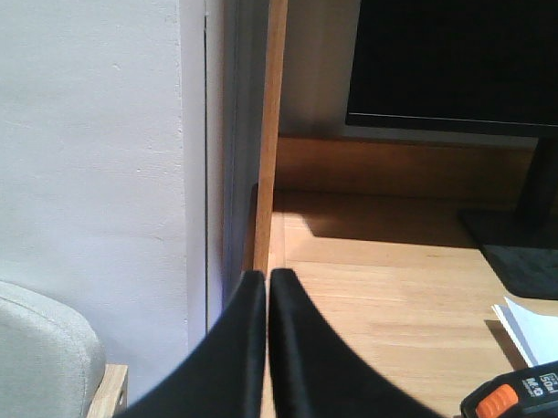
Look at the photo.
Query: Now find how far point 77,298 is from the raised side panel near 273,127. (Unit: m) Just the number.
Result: 0.276
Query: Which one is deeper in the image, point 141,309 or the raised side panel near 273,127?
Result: point 141,309
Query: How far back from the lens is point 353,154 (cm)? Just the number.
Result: 63.0
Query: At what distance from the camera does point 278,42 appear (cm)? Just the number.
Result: 33.1
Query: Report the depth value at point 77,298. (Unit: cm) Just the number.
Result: 45.9
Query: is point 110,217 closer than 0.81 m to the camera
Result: Yes
